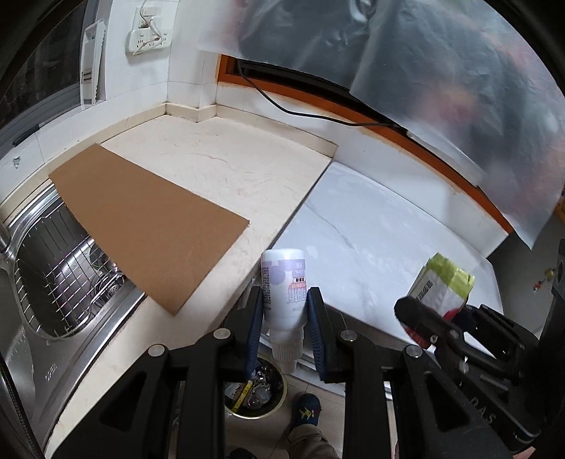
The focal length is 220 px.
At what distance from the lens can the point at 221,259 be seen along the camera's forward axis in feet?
0.89

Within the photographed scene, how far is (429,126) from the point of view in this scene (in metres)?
0.32

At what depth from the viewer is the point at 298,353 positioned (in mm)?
119

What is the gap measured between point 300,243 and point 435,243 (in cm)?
34.9

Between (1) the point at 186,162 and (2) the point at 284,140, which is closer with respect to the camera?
(1) the point at 186,162

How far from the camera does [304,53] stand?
343mm

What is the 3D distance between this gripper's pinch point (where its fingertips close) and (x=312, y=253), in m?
0.19

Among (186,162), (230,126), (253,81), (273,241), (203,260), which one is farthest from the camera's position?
(230,126)

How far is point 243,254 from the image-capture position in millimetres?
284

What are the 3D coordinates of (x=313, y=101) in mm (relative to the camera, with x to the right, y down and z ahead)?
(81, -343, 461)

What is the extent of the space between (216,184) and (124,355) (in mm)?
306

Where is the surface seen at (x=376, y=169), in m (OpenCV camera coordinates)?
(0.248, -0.180, 0.507)

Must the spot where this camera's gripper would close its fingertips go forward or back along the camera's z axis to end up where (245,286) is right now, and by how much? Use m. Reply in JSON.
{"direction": "forward", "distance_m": 0.141}

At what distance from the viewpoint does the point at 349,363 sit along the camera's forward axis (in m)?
0.07

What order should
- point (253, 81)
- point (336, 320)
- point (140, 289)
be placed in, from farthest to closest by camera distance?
point (253, 81) > point (140, 289) > point (336, 320)

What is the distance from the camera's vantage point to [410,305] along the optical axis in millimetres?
121

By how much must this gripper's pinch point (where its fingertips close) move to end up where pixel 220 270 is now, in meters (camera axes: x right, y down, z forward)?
(-0.075, 0.005, 0.130)

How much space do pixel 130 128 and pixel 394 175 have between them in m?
0.76

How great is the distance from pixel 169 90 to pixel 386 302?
80.3 centimetres

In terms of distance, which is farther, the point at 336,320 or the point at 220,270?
the point at 220,270

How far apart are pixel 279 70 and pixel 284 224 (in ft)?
1.36

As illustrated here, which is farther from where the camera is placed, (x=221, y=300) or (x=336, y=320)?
(x=221, y=300)

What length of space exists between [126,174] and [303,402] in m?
0.98

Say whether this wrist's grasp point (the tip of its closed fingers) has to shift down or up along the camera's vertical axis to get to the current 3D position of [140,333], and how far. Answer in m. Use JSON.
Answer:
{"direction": "down", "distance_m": 0.067}

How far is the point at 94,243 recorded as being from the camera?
23.1cm

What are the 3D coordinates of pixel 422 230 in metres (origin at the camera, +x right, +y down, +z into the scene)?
(0.335, -0.020, 0.439)

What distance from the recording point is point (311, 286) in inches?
11.04
